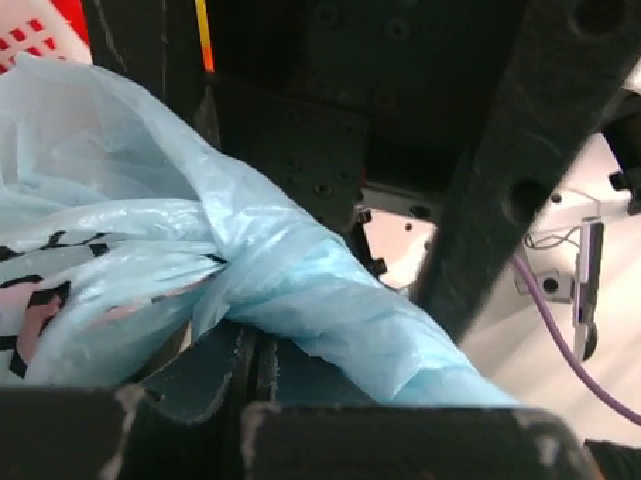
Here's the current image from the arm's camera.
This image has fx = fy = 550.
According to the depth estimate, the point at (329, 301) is 0.10 metres from the camera.
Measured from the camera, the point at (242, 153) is 0.15 metres away.
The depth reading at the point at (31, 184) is 0.12 metres.
